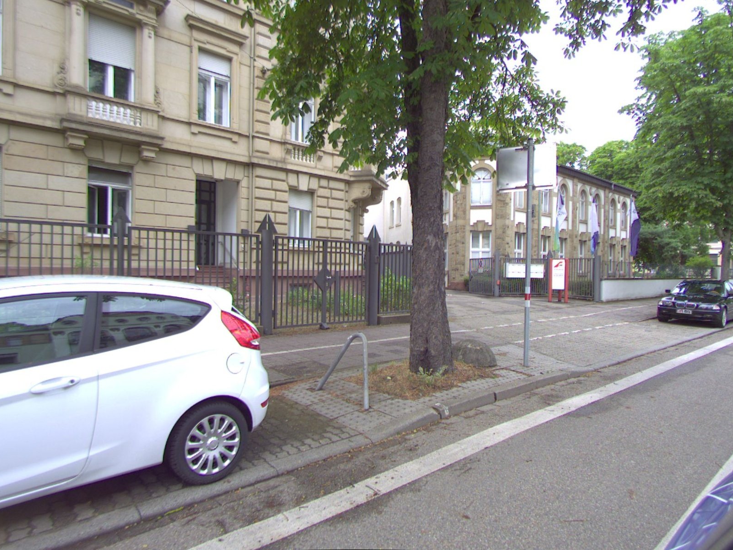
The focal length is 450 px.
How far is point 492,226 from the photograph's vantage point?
1021 inches

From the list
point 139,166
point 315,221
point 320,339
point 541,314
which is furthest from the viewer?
point 315,221

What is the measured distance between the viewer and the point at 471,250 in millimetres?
26477

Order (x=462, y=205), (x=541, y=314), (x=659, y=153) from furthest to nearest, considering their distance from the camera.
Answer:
(x=462, y=205)
(x=659, y=153)
(x=541, y=314)

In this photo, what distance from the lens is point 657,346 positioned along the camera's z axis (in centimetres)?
979

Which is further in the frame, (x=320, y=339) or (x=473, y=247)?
(x=473, y=247)

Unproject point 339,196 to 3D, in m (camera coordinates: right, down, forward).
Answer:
(-1.07, -2.91, 17.58)

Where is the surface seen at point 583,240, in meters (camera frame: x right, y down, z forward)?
(15.83, -2.44, 33.48)

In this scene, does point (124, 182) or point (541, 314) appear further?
point (541, 314)

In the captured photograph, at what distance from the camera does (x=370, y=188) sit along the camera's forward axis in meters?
19.5

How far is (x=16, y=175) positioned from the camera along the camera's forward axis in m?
11.0

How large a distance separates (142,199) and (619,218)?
3590 cm

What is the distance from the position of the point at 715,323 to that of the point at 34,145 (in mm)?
20009

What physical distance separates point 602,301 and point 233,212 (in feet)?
51.0

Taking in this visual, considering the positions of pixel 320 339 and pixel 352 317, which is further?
pixel 352 317

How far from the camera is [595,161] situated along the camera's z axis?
1923 inches

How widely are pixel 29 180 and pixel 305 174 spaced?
822 centimetres

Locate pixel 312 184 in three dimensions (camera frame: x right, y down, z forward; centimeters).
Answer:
(-199, -321, 1670)

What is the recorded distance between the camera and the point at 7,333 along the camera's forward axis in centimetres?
361

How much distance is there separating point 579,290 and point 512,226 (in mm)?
6182

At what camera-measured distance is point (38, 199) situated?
37.0 feet

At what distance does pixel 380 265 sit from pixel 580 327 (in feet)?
18.3

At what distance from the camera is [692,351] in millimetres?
9150
